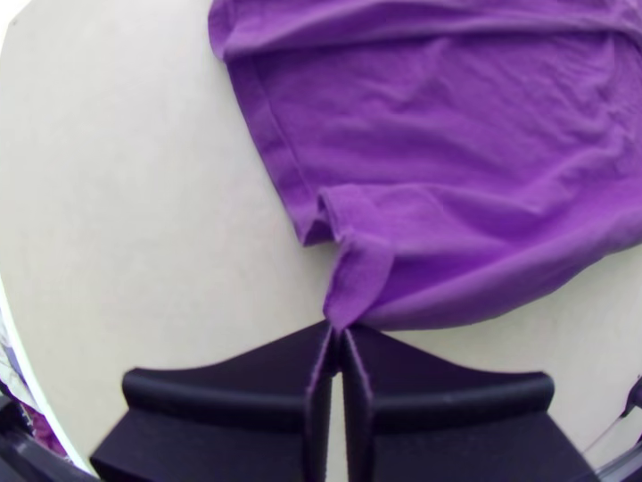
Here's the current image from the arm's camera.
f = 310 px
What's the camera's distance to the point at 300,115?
~16.3 centimetres
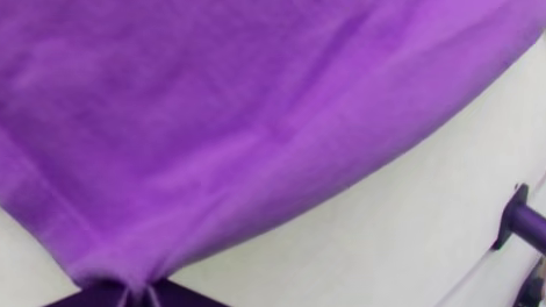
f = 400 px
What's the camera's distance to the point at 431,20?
~16.6 centimetres
